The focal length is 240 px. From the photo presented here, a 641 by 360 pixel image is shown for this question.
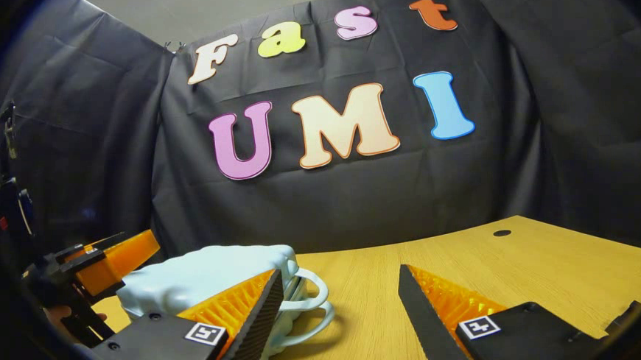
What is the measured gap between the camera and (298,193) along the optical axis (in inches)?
34.84

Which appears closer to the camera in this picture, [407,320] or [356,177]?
[407,320]

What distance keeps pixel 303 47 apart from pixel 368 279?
3.609 feet

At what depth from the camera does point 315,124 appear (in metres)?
0.89

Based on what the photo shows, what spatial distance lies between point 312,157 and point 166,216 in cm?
78.5

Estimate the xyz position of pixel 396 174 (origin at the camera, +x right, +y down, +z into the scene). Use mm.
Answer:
(271, -20, 805)

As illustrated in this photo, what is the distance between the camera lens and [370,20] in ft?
2.95

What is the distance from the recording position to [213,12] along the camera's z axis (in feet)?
3.95

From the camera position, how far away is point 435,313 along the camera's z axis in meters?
0.08

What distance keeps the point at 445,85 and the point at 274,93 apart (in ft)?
2.37

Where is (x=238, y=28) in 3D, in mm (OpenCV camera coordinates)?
(-496, -971, 1019)

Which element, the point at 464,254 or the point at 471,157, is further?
the point at 471,157

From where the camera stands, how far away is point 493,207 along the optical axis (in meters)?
0.71

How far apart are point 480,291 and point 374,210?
0.53m

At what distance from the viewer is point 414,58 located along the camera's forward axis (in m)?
0.82

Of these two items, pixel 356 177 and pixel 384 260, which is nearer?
pixel 384 260

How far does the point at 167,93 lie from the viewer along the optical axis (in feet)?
3.25
